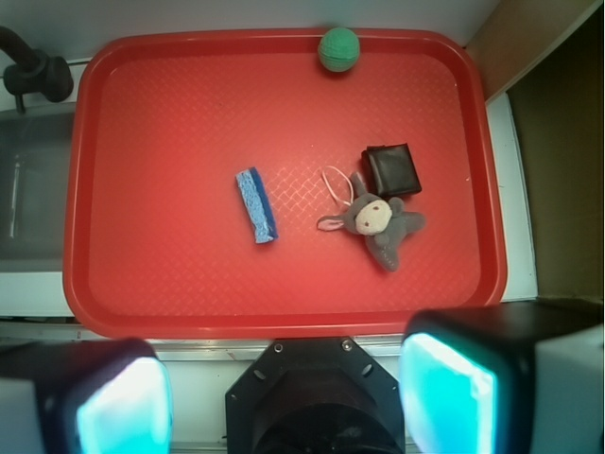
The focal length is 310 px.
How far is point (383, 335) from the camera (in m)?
0.283
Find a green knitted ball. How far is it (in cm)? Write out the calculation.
Location: (338, 49)
Edges: (338, 26), (338, 72)
Apparent size = 72 - 26 = 46 px
Physical size ~ 4.1 cm
Depth = focal length * physical size / apparent size = 310 * 4.1 / 46 = 27.6 cm
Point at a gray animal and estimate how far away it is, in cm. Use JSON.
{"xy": [379, 218], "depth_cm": 25.8}
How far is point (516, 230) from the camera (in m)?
0.302
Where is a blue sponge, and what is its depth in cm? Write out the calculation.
Location: (255, 205)
Edges: (245, 170), (269, 241)
Apparent size = sqrt((269 - 245)**2 + (241 - 170)**2) = 75 px
Physical size ~ 6.6 cm
Depth = focal length * physical size / apparent size = 310 * 6.6 / 75 = 27.3 cm
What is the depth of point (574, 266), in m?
0.256
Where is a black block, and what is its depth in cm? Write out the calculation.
Location: (393, 170)
Edges: (387, 147), (396, 196)
Apparent size = sqrt((396 - 387)**2 + (196 - 147)**2) = 50 px
Physical size ~ 4.4 cm
Depth = focal length * physical size / apparent size = 310 * 4.4 / 50 = 27.3 cm
